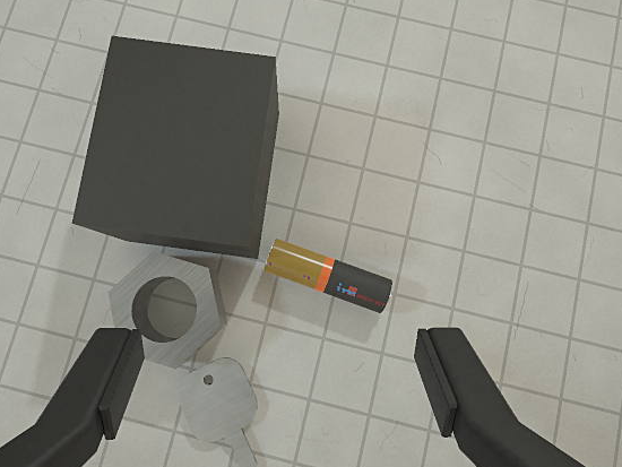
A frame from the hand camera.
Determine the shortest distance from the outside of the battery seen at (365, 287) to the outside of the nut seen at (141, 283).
0.020 m.
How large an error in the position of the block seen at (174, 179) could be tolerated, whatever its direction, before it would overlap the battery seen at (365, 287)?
0.004 m.
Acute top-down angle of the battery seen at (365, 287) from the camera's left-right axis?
20 degrees.
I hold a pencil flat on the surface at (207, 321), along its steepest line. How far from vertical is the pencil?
90 degrees.
